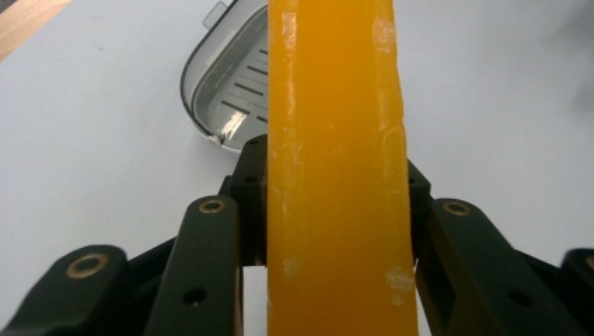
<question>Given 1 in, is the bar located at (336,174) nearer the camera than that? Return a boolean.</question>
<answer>false</answer>
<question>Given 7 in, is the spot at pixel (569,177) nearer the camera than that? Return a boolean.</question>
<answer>false</answer>
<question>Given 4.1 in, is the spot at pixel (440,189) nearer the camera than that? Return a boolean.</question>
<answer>false</answer>
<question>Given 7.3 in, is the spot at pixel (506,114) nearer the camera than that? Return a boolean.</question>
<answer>false</answer>
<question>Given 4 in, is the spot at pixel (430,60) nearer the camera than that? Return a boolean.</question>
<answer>false</answer>
